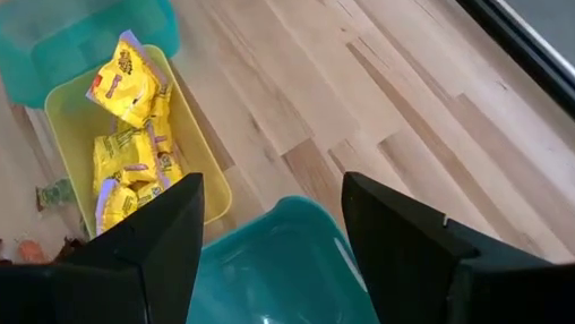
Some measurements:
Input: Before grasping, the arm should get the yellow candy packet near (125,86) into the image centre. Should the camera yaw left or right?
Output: left
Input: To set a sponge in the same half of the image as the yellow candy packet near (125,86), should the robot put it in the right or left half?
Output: left
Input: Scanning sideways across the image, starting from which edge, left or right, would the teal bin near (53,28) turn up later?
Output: right
